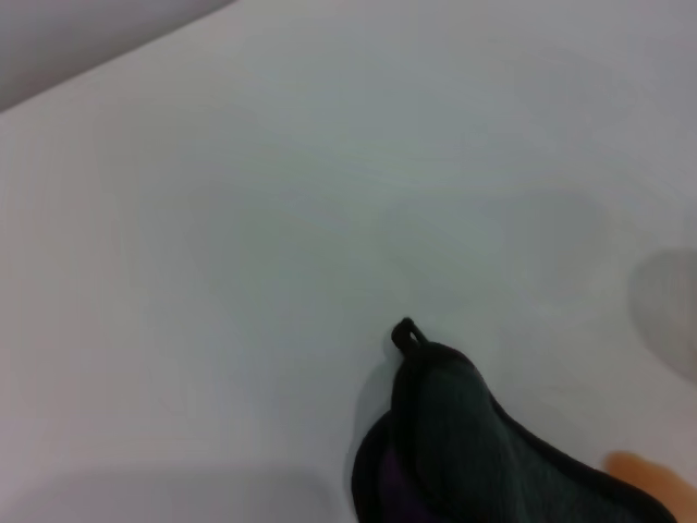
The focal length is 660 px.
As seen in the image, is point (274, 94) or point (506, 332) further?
point (274, 94)

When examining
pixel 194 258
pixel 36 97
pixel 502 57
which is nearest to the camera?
pixel 194 258

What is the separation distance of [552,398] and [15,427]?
7.51 inches

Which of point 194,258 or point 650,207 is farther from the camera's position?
point 650,207

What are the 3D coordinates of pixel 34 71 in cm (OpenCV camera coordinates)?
(-15.0, -9.4, 32.7)

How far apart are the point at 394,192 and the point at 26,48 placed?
0.187 meters

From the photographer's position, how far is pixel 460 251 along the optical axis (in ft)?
0.942

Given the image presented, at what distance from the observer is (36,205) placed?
27.0 cm

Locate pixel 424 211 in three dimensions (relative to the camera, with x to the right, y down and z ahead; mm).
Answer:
(37, -23, 296)

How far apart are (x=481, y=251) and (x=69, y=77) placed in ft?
0.738

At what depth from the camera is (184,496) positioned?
0.217 m

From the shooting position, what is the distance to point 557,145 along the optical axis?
1.089 ft

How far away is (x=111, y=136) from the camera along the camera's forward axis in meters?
0.295

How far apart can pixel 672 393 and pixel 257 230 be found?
0.178 m

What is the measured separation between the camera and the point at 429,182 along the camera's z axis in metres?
0.307

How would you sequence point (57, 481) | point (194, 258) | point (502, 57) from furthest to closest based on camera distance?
point (502, 57), point (194, 258), point (57, 481)

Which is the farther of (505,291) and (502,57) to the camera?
(502,57)

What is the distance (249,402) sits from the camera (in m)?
0.237

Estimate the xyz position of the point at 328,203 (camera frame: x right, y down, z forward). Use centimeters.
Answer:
(-0.6, -2.7, 29.2)

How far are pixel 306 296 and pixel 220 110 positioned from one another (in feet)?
0.353

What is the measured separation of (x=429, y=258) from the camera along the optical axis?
283 millimetres

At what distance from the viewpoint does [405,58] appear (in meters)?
0.353

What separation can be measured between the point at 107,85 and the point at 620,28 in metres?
0.290
